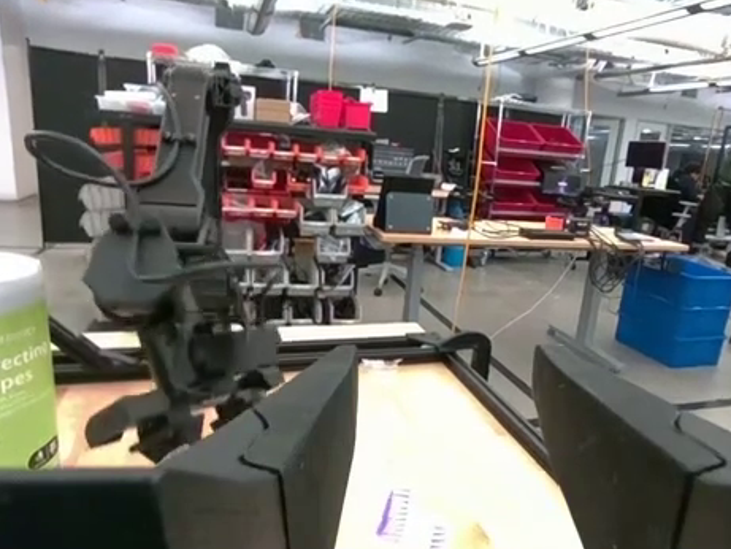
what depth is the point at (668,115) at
Approx. 5498mm.
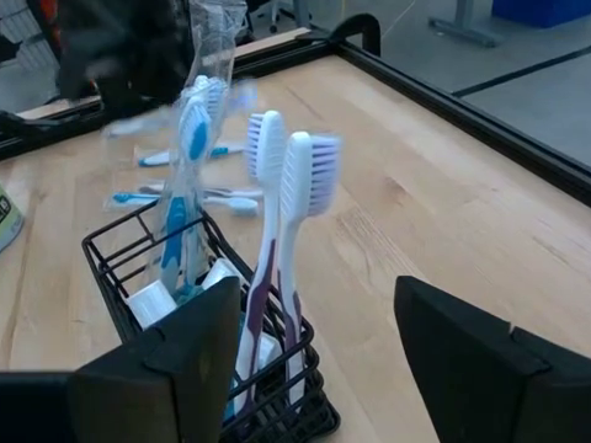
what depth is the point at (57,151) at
Approx. 561mm.
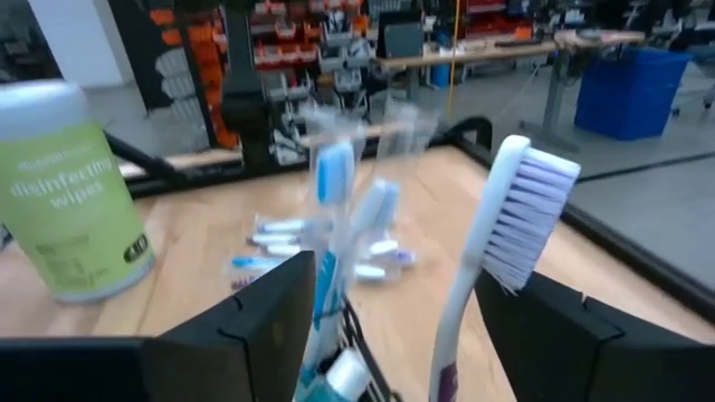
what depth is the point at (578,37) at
Approx. 2346mm.
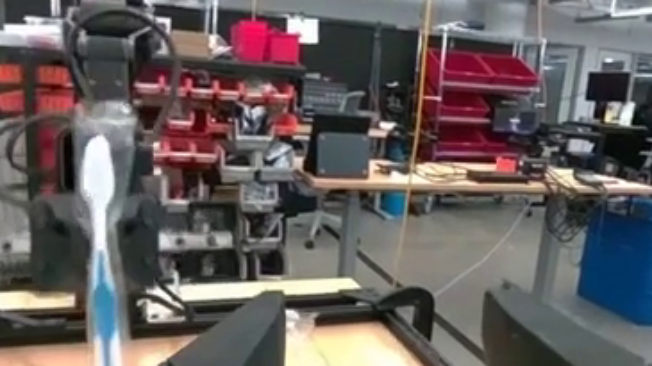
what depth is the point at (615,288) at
Approx. 3143mm.
